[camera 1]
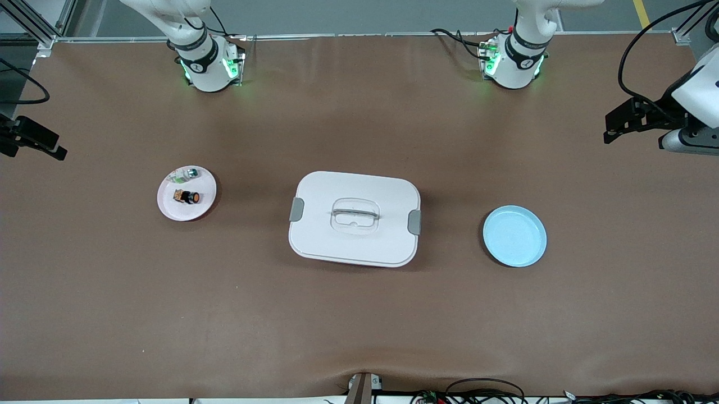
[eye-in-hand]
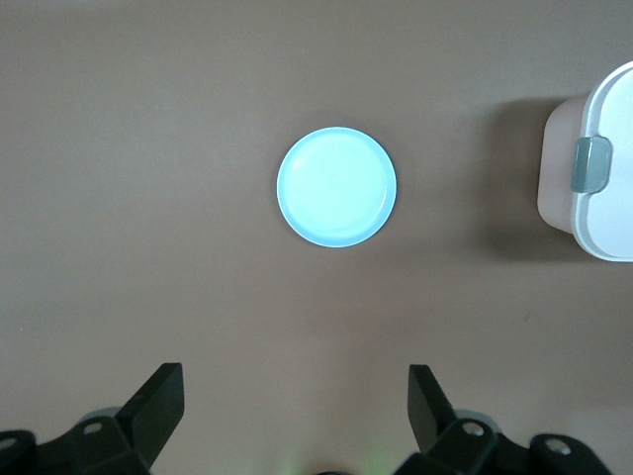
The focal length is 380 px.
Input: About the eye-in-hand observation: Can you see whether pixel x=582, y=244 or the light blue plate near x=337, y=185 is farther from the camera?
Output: The light blue plate near x=337, y=185.
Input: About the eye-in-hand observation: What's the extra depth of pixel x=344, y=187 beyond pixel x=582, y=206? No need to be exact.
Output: Approximately 145mm.
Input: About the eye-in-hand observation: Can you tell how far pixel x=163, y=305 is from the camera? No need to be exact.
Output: Approximately 659mm.
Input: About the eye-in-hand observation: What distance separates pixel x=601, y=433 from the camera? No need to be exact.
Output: Approximately 691mm.
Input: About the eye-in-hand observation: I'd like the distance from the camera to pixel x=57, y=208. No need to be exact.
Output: Approximately 629mm.
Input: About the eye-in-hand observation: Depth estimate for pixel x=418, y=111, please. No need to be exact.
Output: Approximately 590mm.
